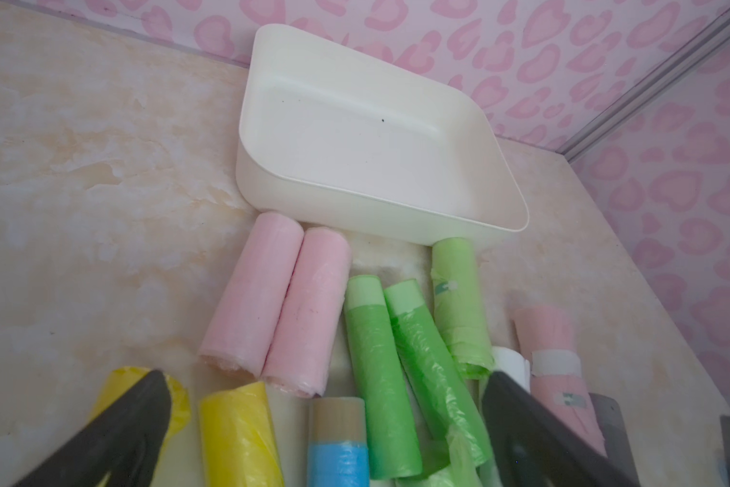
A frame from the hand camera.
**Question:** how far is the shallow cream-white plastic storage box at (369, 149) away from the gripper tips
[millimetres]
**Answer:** 403 mm

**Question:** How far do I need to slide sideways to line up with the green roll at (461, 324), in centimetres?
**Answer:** right by 13.3 cm

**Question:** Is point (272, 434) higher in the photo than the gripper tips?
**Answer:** no

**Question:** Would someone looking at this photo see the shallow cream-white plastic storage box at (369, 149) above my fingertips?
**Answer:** yes

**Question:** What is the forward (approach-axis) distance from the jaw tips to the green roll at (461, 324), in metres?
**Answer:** 0.169 m

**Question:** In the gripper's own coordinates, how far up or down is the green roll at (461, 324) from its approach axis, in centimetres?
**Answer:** down by 15.1 cm

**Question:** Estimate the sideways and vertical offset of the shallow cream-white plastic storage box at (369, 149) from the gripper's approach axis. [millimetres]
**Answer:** right by 64 mm, down by 56 mm

